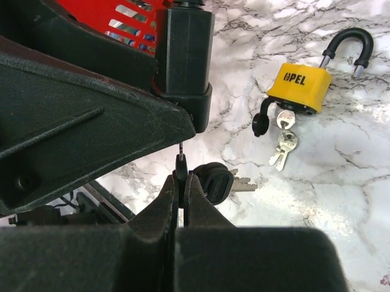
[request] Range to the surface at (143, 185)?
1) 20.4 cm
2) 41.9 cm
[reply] 2
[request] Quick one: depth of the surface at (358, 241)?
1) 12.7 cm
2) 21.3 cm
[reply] 2
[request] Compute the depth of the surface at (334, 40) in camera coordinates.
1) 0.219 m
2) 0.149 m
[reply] 1
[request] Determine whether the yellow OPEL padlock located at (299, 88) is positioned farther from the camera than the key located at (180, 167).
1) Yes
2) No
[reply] 1
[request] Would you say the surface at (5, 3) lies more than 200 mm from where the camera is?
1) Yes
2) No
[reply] 2
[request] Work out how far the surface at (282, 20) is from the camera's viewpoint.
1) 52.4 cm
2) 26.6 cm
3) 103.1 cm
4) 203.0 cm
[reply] 2
